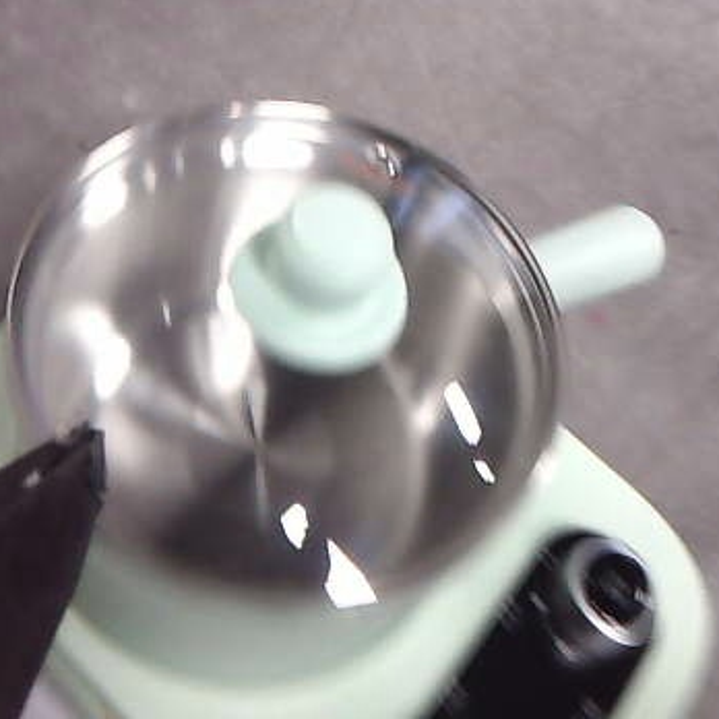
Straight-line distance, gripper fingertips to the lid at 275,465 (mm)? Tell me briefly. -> 134 mm away.
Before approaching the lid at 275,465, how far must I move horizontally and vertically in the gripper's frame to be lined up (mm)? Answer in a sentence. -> It's 43 mm left and 75 mm down.
